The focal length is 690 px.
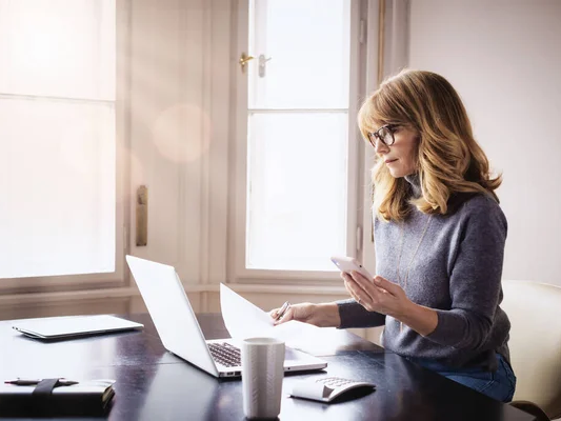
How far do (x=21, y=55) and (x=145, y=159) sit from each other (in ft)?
2.03

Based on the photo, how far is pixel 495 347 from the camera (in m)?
1.74

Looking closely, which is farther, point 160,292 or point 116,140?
point 116,140

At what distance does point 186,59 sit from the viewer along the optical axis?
2.92m

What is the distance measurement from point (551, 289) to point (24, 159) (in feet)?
6.42

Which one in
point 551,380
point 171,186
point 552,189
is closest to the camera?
point 551,380

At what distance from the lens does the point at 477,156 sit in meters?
1.81

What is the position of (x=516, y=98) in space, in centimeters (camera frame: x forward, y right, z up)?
(263, 90, 43)

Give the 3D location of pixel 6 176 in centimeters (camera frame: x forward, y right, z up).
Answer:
(268, -105, 13)

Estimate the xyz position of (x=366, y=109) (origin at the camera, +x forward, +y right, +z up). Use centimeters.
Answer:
(193, 24, 28)

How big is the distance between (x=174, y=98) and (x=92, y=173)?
458 mm

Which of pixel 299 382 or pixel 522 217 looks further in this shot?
pixel 522 217

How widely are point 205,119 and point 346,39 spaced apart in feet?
2.30

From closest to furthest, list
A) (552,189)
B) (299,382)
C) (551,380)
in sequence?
(299,382) → (551,380) → (552,189)

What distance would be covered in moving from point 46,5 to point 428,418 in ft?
7.41

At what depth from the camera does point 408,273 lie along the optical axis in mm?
1834

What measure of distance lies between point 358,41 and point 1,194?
5.18ft

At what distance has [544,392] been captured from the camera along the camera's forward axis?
1909 millimetres

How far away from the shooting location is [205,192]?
2.98 m

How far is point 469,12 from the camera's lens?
283cm

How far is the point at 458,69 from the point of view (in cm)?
287

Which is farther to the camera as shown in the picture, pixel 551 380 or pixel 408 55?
pixel 408 55

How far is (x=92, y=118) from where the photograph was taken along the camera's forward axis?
283 centimetres
